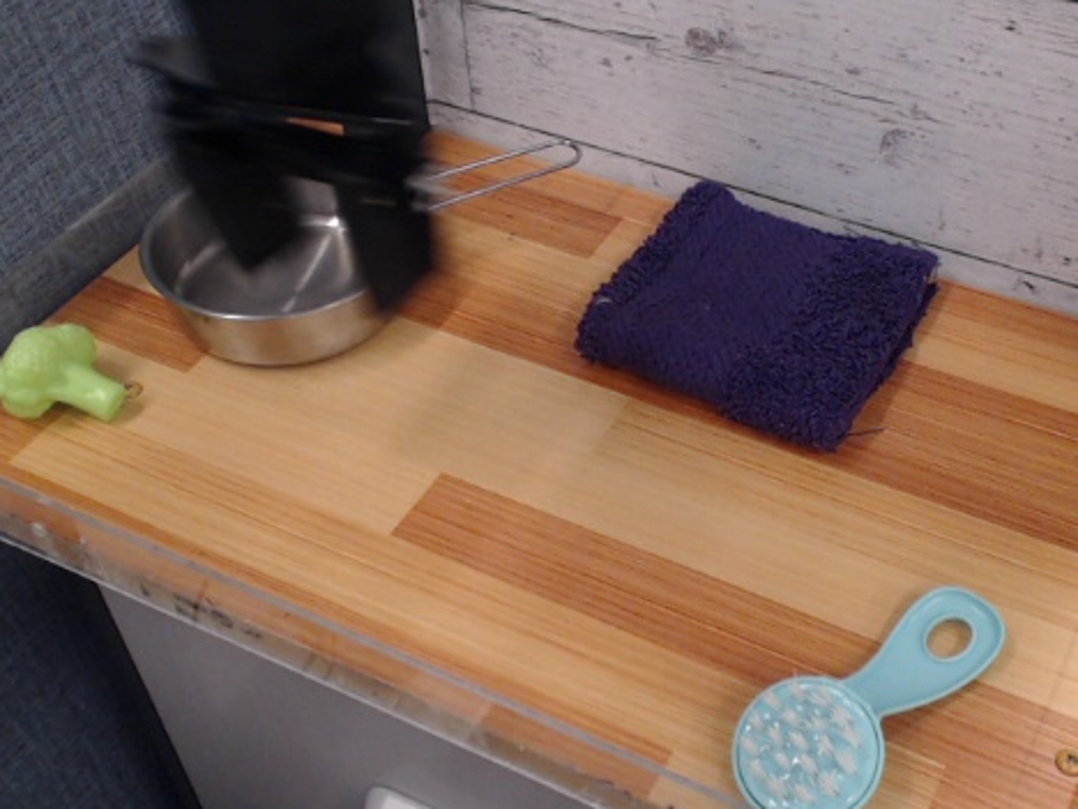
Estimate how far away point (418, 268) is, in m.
0.397
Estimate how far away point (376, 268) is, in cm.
37.9
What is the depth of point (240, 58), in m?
0.356
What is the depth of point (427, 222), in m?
0.393
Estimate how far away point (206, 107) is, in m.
0.394
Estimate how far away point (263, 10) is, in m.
0.346
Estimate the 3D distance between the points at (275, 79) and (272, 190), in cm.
6.8
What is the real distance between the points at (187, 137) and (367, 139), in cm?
6.3
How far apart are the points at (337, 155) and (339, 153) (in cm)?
0.1
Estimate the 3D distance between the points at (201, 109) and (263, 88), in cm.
4.4
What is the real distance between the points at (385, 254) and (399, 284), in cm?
1.2
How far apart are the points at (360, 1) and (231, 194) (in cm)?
7.2
